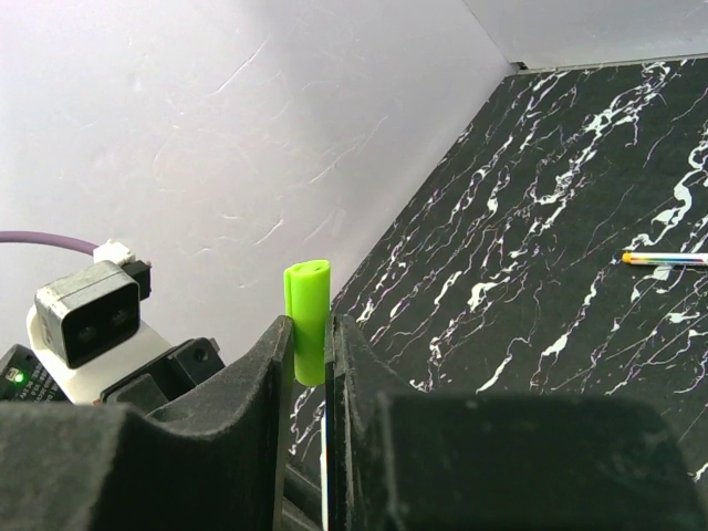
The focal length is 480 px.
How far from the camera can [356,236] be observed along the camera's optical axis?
0.798 metres

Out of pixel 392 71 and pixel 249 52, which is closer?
pixel 249 52

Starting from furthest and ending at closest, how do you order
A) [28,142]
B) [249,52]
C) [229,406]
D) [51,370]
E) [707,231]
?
[249,52] → [28,142] → [707,231] → [51,370] → [229,406]

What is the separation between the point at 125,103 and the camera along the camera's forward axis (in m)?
0.616

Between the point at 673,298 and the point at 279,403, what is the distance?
41.3 centimetres

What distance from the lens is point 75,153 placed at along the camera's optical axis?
23.97 inches

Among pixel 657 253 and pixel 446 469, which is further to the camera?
pixel 657 253

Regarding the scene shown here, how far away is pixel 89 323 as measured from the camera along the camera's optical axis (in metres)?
0.223

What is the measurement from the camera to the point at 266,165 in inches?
28.02

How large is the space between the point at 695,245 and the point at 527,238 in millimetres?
169

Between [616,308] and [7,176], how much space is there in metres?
0.706

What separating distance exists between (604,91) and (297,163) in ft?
1.387

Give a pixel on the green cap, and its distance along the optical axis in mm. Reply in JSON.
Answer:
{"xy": [308, 300], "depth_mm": 138}

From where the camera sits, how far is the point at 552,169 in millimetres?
592

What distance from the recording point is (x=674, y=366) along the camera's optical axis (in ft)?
1.224

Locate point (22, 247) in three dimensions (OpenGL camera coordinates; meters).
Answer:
(-0.439, 0.024, -0.615)

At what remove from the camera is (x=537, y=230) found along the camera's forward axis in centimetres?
55.3

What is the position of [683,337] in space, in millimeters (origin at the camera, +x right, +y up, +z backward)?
(257, -57, -380)
